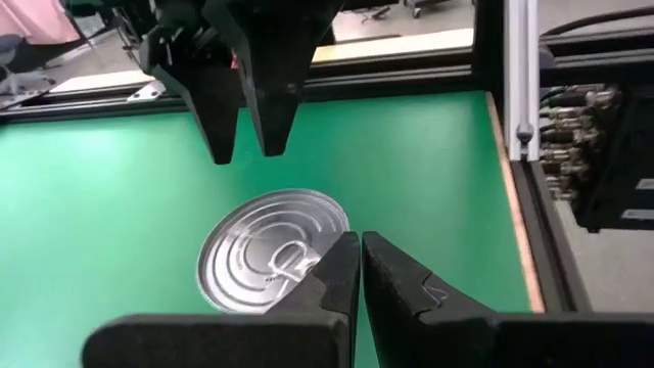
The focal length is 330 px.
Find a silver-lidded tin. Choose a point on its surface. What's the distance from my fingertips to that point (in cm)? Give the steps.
Where the fingertips would meet: at (360, 245), depth ≈ 11.0 cm
Silver-lidded tin: at (271, 239), depth ≈ 18.5 cm
Ahead = object depth - fingertip depth = 18.5 - 11.0 = 7.5 cm
Right of the fingertips ≈ -4.3 cm
Down from the fingertips ≈ 1.0 cm
Straight-line distance = √(ahead² + right² + down²) = √(7.5² + (-4.3)² + 1.0²) = 8.7 cm
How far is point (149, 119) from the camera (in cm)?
42.1
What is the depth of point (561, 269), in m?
0.170
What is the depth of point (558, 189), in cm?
38.8
